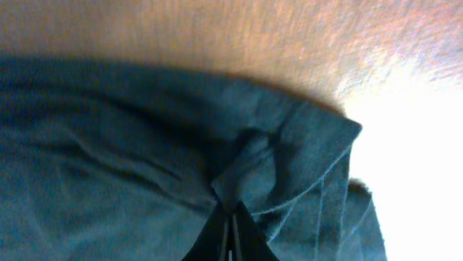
end effector to the dark garment at pixel column 127, row 136 axial (cm) = 3.6
the dark garment at pixel column 127, row 136 L-R distance from jaws (cm; use signs: + is left) = +5.3
